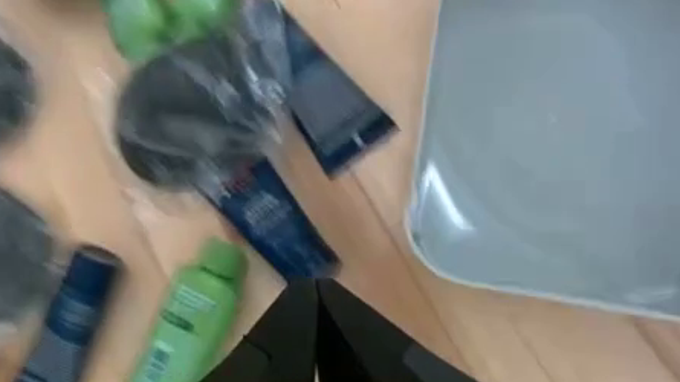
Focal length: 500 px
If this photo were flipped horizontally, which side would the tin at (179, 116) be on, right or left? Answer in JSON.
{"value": "right"}
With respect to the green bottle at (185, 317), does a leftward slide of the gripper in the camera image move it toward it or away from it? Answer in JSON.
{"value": "toward it"}
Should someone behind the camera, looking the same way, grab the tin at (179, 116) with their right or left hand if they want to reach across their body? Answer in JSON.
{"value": "right"}
